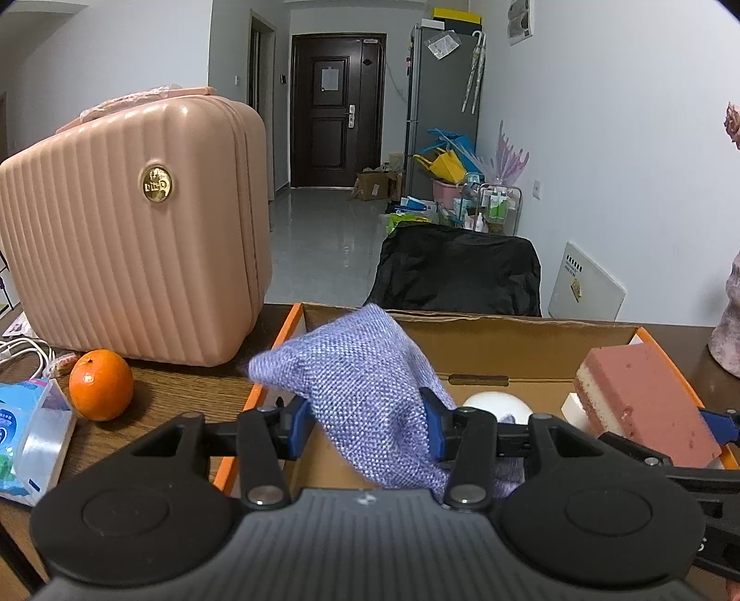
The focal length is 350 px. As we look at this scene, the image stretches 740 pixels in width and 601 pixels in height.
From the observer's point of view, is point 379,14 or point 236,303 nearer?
point 236,303

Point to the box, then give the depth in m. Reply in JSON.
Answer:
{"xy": [532, 331], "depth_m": 0.274}

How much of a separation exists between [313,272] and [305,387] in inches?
87.52

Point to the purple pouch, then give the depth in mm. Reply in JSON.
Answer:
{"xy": [366, 384], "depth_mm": 128}

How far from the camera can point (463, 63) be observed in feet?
6.988

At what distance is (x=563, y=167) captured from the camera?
4.059 ft

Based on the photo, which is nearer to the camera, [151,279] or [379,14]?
[151,279]

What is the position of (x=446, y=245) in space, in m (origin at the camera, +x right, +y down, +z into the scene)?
(0.239, -0.198, 1.036)

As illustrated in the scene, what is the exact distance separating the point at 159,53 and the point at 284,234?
1.926m

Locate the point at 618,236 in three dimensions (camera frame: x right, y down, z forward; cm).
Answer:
(82.5, -24.0, 90.5)

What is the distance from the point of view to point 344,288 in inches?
84.36

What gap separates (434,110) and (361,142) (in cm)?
196.8

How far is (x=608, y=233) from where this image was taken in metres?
0.959

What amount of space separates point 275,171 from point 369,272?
2.199 meters

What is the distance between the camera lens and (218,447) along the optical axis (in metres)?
0.094

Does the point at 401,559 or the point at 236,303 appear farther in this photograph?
the point at 236,303

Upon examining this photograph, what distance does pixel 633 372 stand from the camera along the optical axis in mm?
159

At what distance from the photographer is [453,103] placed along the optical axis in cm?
232.4

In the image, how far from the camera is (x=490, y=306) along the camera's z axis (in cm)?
102.9
